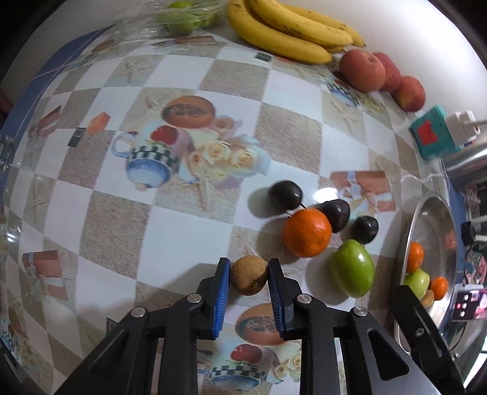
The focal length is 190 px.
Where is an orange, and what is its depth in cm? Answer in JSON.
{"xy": [306, 232], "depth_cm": 11.7}
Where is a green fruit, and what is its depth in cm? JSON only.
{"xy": [352, 269], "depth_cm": 11.9}
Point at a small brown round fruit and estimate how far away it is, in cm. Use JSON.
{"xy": [249, 270], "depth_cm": 11.0}
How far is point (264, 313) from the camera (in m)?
0.132
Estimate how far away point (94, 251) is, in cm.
11.6
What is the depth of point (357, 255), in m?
0.120
